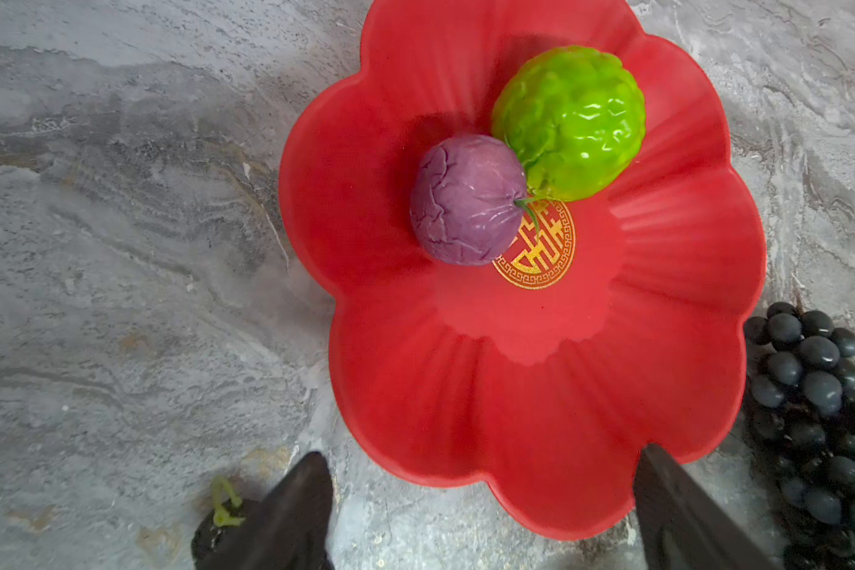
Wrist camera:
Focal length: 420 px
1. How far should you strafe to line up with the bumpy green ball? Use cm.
I'd say 4.2 cm right.
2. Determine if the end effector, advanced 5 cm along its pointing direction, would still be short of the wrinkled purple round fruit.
Yes
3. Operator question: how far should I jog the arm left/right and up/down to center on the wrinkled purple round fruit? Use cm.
Roughly 0.3 cm left and 2.6 cm up.
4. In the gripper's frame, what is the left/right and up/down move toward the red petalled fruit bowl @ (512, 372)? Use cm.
Move 1.8 cm right and 7.4 cm down.
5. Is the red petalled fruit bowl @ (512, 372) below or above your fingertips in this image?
In the image, the red petalled fruit bowl @ (512, 372) is above the fingertips.
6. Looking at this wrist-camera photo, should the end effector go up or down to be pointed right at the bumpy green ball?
Up from the camera's view.
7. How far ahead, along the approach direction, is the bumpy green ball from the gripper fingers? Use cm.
The bumpy green ball: 12.9 cm.
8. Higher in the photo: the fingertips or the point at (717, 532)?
The fingertips are higher in the photo.
